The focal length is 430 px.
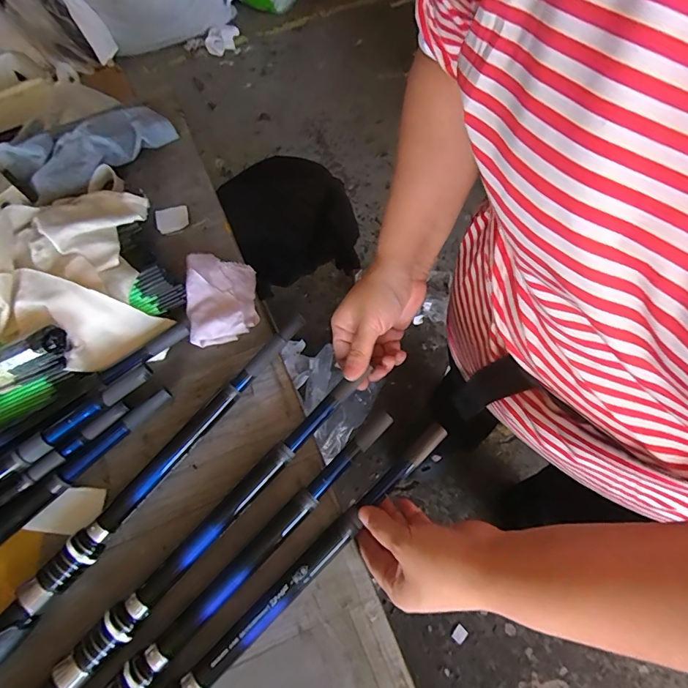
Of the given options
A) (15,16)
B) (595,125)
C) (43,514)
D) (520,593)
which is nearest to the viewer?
(595,125)

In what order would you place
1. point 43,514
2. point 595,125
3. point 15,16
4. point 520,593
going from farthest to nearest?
point 15,16
point 43,514
point 520,593
point 595,125

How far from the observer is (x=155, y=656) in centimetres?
32.4

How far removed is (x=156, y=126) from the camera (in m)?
0.51

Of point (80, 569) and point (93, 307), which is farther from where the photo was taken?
point (93, 307)

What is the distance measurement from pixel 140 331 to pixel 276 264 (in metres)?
0.44

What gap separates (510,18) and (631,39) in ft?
0.18

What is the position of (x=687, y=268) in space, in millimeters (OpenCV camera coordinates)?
(121, -26, 152)

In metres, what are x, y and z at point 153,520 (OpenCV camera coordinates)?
(-0.166, 0.154, 0.377)

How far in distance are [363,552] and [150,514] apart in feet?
0.62

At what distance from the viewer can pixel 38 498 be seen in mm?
370

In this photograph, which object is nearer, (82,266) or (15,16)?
(82,266)

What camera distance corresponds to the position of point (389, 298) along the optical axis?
0.37m

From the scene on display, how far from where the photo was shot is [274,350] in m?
0.40

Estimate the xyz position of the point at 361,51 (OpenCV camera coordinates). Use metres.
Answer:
(0.070, -1.137, 1.681)

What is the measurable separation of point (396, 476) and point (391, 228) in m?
0.21

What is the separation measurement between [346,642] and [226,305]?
31.0 cm

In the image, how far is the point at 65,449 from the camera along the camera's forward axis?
1.249ft

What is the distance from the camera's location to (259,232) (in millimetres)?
769

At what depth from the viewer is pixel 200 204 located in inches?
19.18

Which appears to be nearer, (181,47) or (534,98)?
(534,98)

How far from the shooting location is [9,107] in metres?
0.86

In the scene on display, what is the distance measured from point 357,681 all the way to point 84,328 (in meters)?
0.37
